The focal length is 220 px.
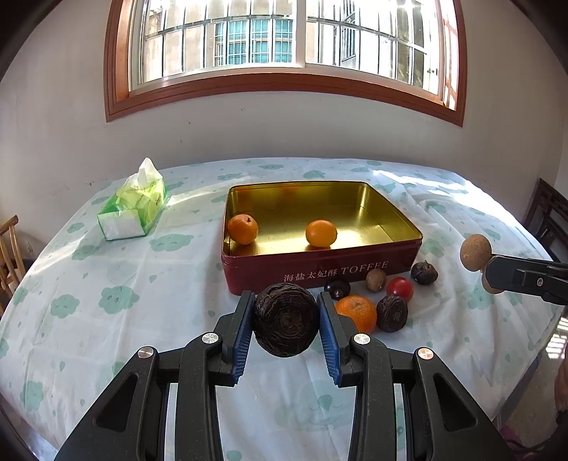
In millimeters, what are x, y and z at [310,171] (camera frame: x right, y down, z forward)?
(66, -176, 537)

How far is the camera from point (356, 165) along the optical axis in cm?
60.6

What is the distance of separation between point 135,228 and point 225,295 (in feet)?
0.68

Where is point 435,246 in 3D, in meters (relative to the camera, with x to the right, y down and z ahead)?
(0.241, 0.011, 0.292)

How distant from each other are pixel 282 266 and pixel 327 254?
0.04 m

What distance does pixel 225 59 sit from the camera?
2.183 feet

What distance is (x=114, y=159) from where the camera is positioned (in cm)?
64.7

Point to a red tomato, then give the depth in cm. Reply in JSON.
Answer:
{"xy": [400, 288], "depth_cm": 20.0}

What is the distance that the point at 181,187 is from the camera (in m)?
0.46

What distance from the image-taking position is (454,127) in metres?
0.68

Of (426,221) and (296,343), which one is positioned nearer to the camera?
(296,343)

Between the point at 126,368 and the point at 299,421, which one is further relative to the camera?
the point at 299,421

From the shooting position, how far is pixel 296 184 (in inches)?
13.85

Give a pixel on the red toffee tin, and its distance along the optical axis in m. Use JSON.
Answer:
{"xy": [320, 275], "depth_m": 0.225}

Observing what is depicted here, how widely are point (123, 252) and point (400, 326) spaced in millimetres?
376

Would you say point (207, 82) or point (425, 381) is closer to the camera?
point (425, 381)

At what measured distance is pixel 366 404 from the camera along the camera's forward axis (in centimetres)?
4.7

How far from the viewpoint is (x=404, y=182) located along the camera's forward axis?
518 mm

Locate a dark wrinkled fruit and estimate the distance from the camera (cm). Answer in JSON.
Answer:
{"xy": [286, 321], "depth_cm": 10.2}

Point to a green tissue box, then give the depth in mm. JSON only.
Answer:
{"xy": [133, 209], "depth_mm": 278}

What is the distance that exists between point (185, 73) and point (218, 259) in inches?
32.45
